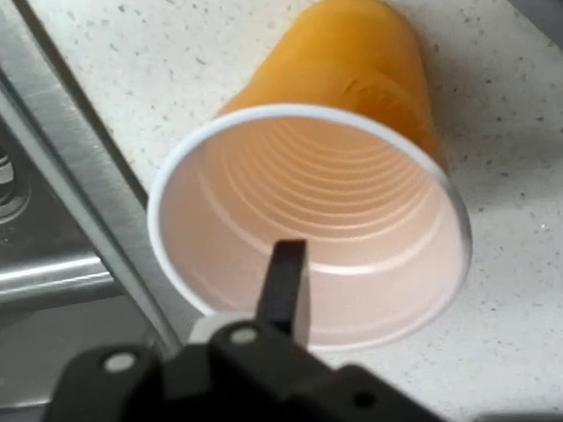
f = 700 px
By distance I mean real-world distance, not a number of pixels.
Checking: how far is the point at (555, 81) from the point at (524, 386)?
I get 20.4 centimetres.
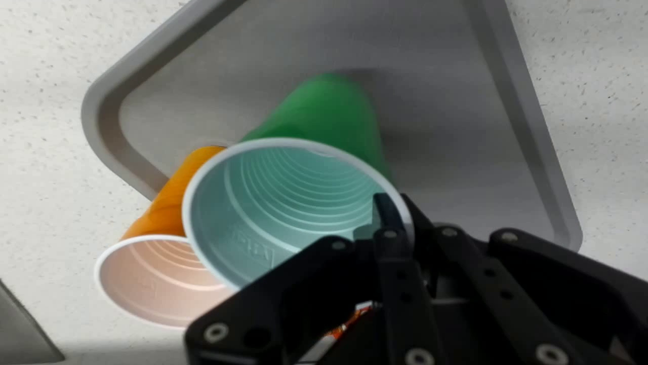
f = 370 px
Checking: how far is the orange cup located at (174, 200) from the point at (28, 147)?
I get 16.7 centimetres.
